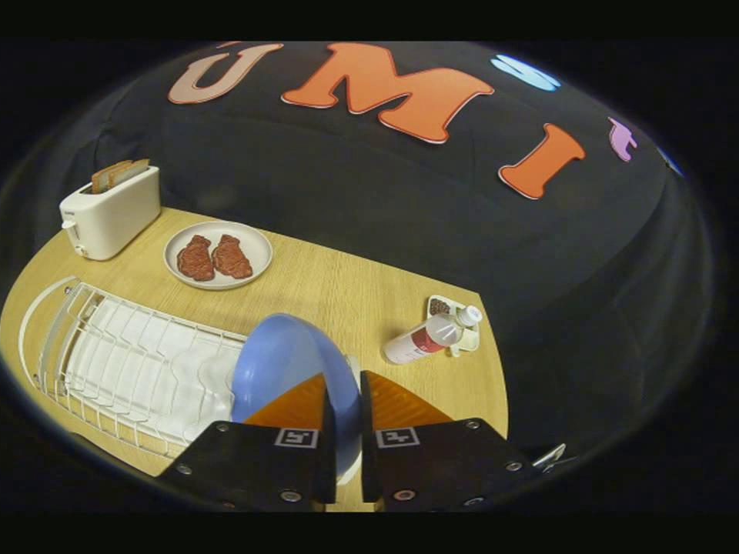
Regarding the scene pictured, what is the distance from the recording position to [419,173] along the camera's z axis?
1.414 ft

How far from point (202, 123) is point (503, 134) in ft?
1.842

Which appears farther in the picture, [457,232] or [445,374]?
[457,232]

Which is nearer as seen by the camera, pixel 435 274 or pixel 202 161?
pixel 202 161

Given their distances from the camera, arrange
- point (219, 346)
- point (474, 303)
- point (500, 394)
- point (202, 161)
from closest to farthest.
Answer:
point (219, 346) < point (202, 161) < point (500, 394) < point (474, 303)

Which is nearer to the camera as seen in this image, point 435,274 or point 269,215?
point 269,215

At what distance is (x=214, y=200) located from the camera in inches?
17.73

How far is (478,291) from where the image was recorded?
28.10 inches

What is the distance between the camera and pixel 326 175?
431mm

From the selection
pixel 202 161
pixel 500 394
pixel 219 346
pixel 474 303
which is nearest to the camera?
pixel 219 346

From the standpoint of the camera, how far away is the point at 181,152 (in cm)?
34.8

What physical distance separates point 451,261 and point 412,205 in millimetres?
212

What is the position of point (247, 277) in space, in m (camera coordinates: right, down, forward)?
(-0.197, -0.001, 0.375)

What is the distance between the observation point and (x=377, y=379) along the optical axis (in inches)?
4.91

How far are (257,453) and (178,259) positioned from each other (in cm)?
40.3

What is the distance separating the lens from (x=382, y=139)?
37.6 cm

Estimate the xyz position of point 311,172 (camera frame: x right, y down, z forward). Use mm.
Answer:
(-103, -225, 426)

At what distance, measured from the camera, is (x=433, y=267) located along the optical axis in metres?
0.633

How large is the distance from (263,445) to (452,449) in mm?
62

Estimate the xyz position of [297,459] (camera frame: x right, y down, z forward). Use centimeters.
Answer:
(-2.0, 6.4, 5.5)

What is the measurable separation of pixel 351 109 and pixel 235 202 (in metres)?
0.322

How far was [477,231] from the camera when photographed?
1.769ft

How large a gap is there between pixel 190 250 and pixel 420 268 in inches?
20.37
